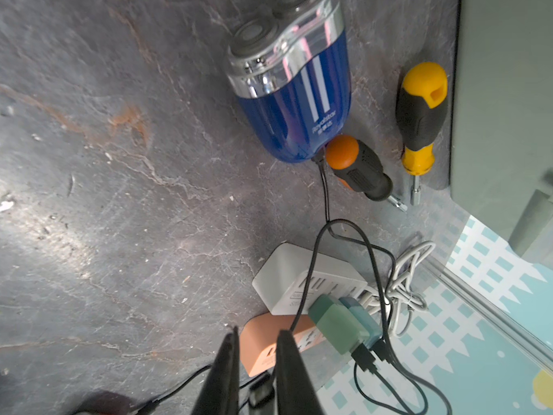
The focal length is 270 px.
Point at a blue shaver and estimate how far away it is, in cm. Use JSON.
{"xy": [288, 61], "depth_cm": 10.4}
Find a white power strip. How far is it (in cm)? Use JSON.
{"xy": [280, 279], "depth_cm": 22.1}
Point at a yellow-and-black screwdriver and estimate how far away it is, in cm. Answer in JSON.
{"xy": [420, 106], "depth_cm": 18.9}
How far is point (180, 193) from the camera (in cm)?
15.1
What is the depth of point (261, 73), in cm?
10.4
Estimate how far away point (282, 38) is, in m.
0.102
